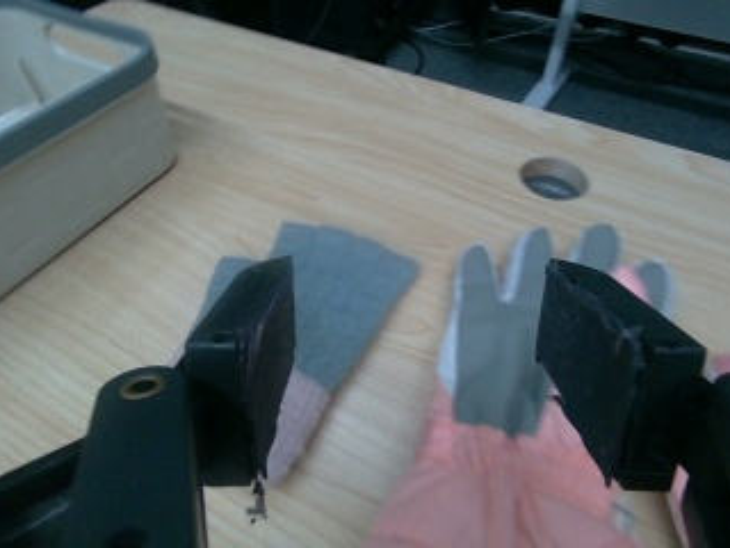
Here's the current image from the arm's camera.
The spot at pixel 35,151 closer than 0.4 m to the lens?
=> yes
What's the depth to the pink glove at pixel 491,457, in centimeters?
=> It's about 18.9 cm away.
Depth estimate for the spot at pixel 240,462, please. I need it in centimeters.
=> Close to 7.3 cm.
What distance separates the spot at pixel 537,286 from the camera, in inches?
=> Looks like 10.3 in.
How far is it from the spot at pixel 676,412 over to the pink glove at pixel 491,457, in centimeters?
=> Estimated: 13.1 cm.
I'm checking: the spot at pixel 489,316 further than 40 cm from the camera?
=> no
